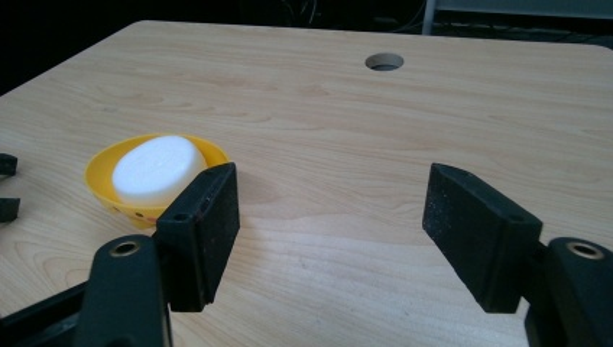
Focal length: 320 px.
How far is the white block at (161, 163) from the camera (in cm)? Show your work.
True size ≈ 6.2 cm
Endpoints: (124, 202), (186, 139)
Apparent size = √((186 - 124)² + (202 - 139)²) = 88 px
Depth = focal length · true size / apparent size = 320 · 6.2 / 88 = 22.5 cm
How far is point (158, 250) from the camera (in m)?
0.069
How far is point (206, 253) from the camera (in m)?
0.072
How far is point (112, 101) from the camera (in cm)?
43.1
